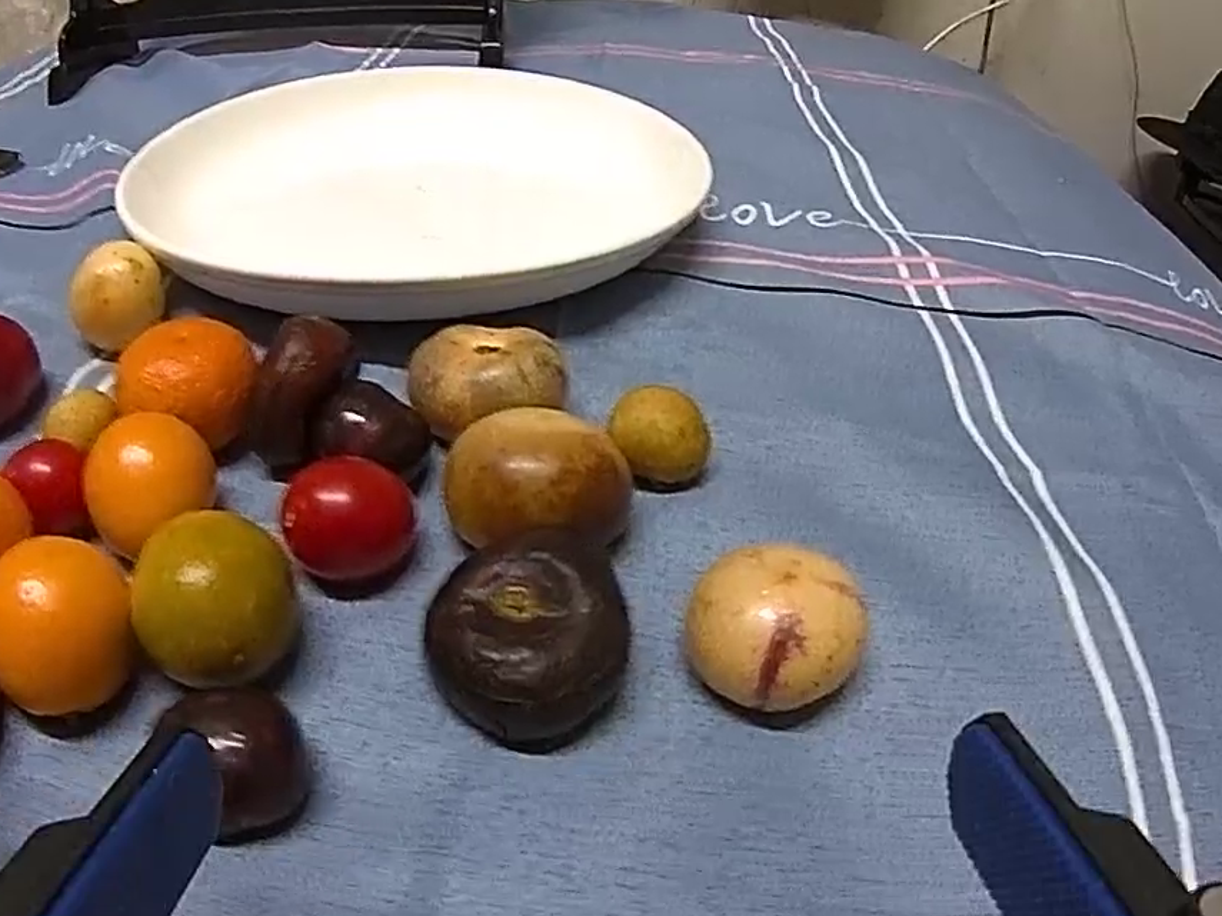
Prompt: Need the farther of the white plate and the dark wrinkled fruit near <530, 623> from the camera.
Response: The white plate

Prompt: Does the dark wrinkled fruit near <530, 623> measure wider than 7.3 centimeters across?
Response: Nope

